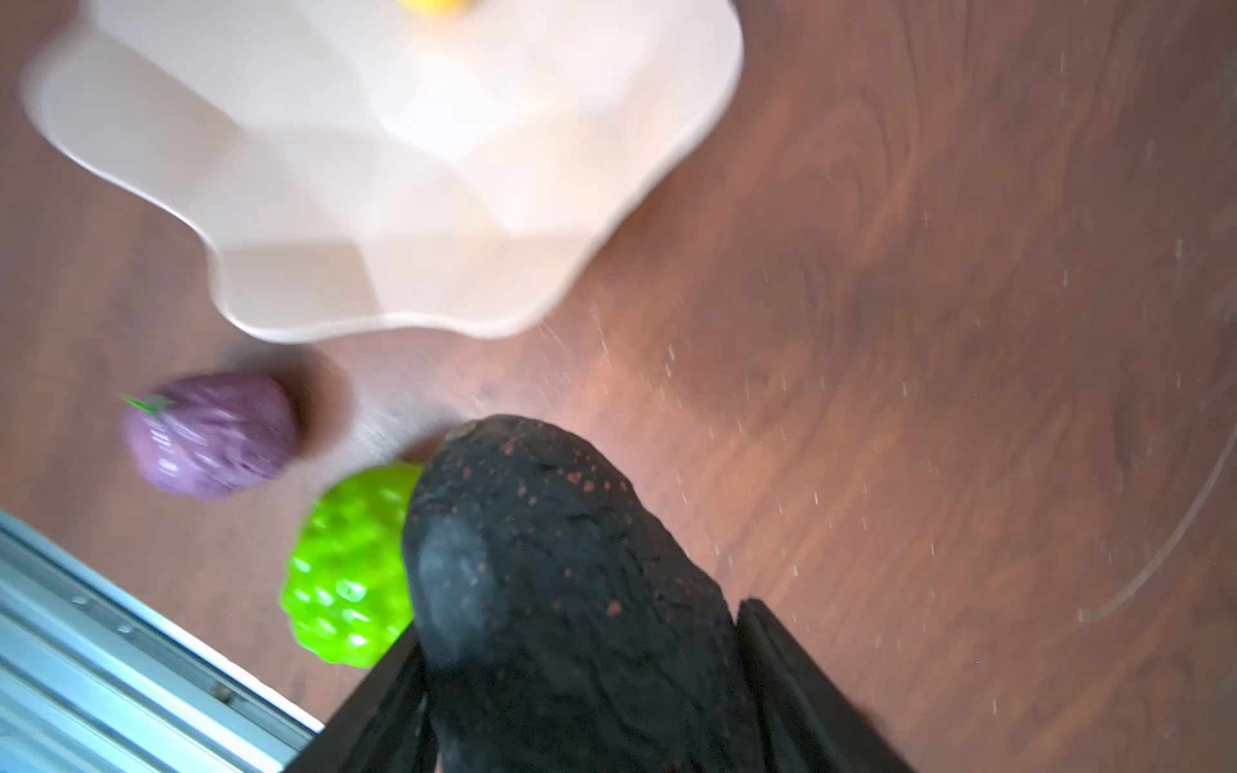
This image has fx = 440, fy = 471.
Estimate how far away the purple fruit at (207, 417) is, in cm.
18.8
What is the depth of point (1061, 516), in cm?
21.0
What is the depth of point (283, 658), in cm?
24.8
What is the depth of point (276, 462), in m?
0.208
